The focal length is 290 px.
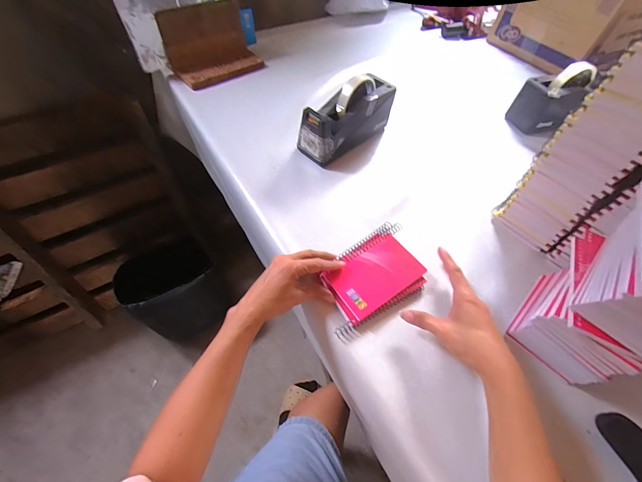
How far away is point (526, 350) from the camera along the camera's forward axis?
0.383 metres

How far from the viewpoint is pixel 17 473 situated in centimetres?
87.8

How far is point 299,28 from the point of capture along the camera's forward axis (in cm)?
87.9

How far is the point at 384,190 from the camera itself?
53.5 centimetres

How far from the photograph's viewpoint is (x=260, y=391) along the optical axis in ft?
3.363

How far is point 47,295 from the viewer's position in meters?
0.970

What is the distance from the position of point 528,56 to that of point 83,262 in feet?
4.940

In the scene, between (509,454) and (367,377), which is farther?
(367,377)

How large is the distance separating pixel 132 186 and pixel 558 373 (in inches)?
46.00

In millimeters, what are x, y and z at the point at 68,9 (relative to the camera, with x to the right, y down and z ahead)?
(-582, -533, 641)

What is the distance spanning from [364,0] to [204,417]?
1132 mm

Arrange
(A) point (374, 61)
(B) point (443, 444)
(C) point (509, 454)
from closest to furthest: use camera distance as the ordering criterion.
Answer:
(C) point (509, 454) < (B) point (443, 444) < (A) point (374, 61)

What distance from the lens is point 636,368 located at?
0.955ft

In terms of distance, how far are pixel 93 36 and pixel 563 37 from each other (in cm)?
117.0

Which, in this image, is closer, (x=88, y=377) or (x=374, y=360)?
(x=374, y=360)

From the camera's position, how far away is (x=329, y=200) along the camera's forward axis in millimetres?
514

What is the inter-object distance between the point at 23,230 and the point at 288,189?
87.3 centimetres

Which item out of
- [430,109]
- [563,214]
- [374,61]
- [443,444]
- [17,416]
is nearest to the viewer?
[443,444]

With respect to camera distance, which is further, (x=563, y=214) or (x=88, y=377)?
(x=88, y=377)

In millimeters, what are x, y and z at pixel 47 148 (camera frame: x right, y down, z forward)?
(-915, -309, 940)

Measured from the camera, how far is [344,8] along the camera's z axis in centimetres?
92.1

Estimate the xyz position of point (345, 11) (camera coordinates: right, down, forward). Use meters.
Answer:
(0.079, -0.737, 0.925)

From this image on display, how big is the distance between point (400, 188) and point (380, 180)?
41 millimetres
